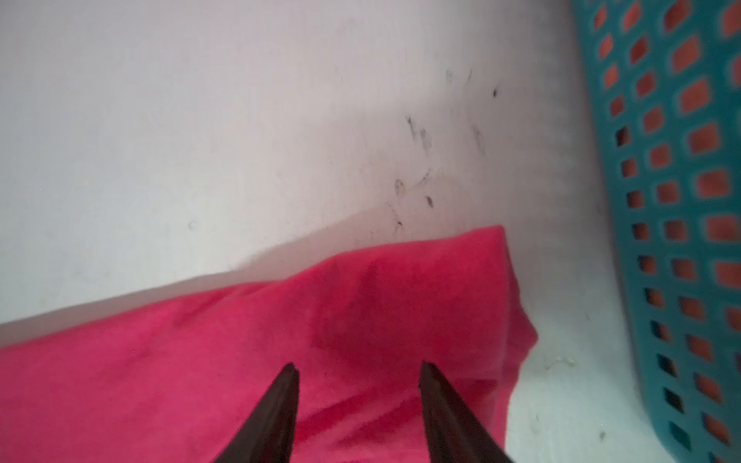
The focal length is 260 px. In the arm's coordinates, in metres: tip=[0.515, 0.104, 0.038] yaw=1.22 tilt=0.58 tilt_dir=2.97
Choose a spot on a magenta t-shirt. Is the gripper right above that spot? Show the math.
Magenta t-shirt: pixel (241, 360)
Where the gripper would land: (360, 360)
Offset right in the picture ≈ -0.053 m
Offset up in the picture ≈ -0.001 m
Picture right, in the arm's axes = (cos(yaw), sin(yaw)) = (cos(1.22), sin(1.22)) = (0.344, 0.939)
Picture up, in the arm's axes = (-sin(yaw), cos(yaw)) = (-0.939, 0.344)
Move = offset right · picture right + offset up · picture up = -0.053 · (0.344, 0.939) + (-0.001) · (-0.939, 0.344) = (-0.017, -0.050) m
New position = tip + move = (0.515, 0.104) + (-0.017, -0.050) = (0.498, 0.054) m
Length of the move = √((-0.017)² + (-0.050)²) = 0.053 m
Lined up (within 0.02 m)? 0.053 ≥ 0.02, so no
